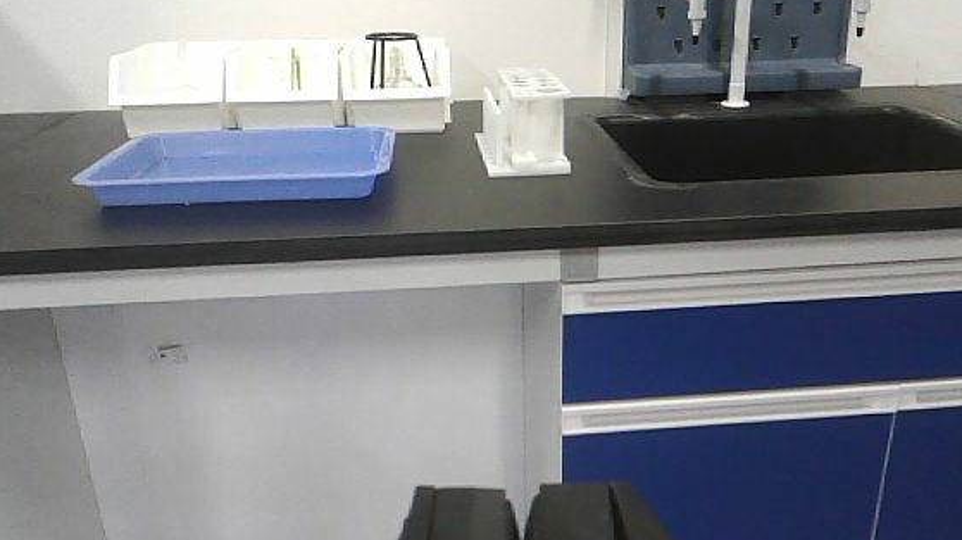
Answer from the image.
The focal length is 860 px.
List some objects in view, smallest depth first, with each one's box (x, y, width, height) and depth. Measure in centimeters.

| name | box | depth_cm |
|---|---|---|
| blue plastic tray | [72, 128, 323, 77] | 110.7 |
| white storage bin | [340, 38, 112, 95] | 123.1 |
| white storage bin | [226, 40, 119, 89] | 132.7 |
| white storage bin | [109, 41, 125, 97] | 132.9 |

